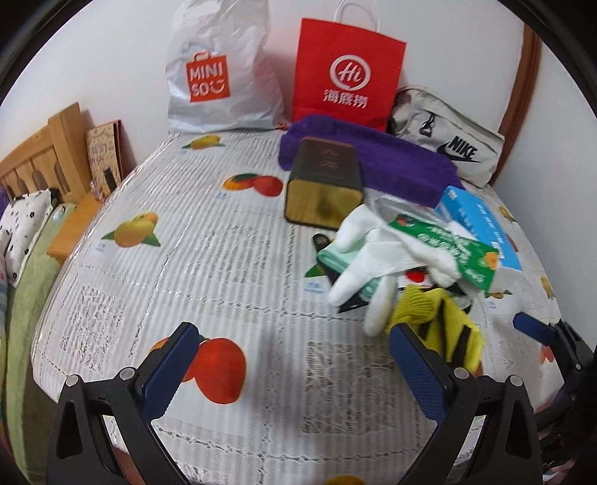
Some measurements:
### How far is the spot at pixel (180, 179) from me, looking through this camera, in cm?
Its depth is about 30 centimetres.

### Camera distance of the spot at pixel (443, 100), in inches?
The spot at pixel (443, 100) sits about 14 inches away.

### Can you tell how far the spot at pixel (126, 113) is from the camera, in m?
Its depth is about 0.46 metres.

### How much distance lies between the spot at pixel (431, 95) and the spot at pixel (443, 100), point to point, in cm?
I get 3 centimetres.

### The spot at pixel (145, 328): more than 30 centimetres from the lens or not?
No.

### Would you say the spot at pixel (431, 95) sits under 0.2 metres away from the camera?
No.

